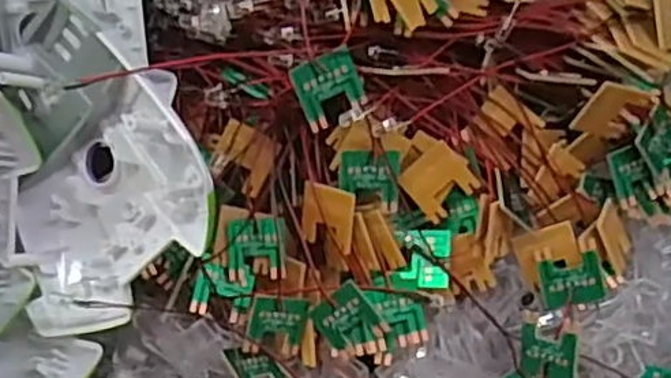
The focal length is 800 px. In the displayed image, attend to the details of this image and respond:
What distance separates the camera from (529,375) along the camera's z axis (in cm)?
33.3

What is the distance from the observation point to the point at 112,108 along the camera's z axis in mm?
302

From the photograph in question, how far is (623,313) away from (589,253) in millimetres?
33

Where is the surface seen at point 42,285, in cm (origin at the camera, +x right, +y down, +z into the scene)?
(-11.6, 3.8, 30.5)

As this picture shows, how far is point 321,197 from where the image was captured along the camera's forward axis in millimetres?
321

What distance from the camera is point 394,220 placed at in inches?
13.32

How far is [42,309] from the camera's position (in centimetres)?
29.9

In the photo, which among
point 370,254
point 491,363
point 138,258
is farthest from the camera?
point 491,363

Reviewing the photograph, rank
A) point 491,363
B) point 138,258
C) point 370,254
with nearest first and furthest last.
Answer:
point 138,258
point 370,254
point 491,363

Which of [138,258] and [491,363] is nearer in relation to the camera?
[138,258]

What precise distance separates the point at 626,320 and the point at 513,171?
80 millimetres

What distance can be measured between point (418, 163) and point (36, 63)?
0.15 metres

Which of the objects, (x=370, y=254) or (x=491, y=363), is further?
(x=491, y=363)

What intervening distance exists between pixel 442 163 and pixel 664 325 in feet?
0.43

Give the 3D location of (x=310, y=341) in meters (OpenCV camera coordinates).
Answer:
(-0.011, 0.064, 0.328)

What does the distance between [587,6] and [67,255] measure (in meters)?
0.24

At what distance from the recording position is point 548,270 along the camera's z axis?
1.113 ft

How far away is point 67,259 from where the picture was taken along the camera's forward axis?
310mm

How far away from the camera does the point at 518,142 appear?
337mm

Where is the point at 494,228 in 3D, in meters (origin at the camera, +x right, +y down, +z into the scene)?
(0.063, 0.016, 0.324)

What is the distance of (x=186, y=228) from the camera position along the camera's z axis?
0.28 meters

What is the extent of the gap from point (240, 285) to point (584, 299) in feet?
0.48
